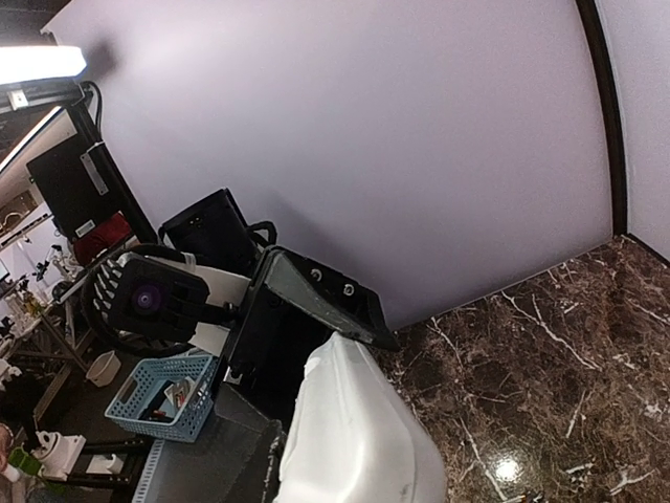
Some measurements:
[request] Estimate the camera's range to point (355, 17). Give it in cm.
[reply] 52 cm.
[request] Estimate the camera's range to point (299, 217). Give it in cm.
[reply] 69 cm.
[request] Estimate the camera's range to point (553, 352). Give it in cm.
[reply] 51 cm.
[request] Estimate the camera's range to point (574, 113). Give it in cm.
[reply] 58 cm.
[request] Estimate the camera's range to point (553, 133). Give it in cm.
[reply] 60 cm.
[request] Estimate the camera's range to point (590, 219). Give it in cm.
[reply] 68 cm.
